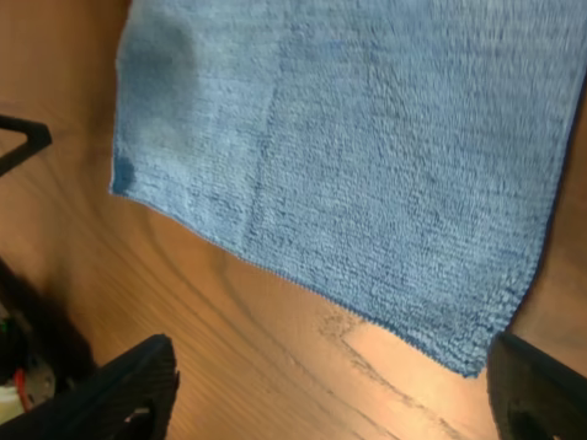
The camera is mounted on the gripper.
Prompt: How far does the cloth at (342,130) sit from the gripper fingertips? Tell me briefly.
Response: From the fingertips, the distance to the cloth at (342,130) comes to 0.129m.

